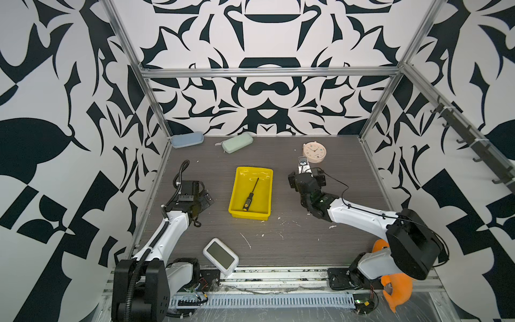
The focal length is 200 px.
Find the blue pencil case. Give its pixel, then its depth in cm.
(180, 141), 118.8 cm
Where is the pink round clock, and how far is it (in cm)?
(313, 152), 112.4 cm
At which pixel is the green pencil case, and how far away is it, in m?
(231, 145), 1.167 m
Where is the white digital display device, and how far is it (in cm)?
(217, 254), 77.2 cm
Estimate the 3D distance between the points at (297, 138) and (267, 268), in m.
0.75
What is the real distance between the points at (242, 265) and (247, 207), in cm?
23.2
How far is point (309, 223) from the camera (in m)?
0.92
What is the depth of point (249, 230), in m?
0.88
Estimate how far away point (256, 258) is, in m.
0.81
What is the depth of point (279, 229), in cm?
88.4
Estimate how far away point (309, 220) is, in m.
0.92
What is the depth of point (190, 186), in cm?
68.5
